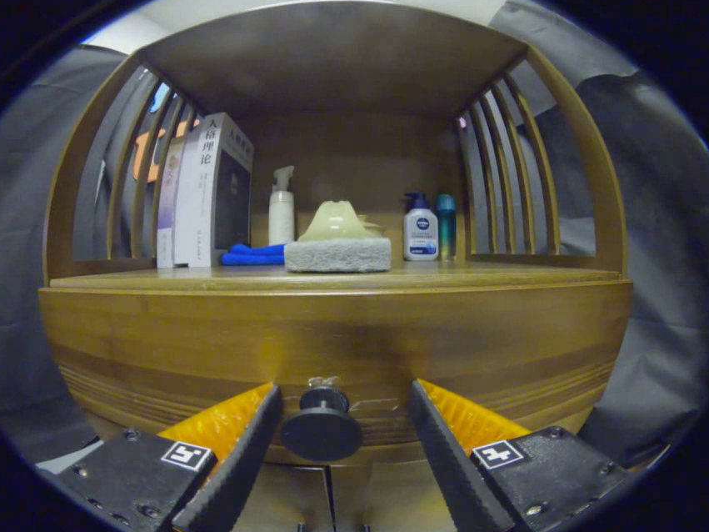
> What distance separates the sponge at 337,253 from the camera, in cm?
16.8 cm.
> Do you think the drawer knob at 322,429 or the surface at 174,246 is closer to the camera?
The drawer knob at 322,429.
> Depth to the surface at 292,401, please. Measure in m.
0.135 m.
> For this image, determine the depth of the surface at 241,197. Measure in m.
0.422 m.
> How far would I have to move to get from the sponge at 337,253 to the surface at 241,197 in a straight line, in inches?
13.4 in.
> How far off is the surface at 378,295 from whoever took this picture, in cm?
13.4 cm.
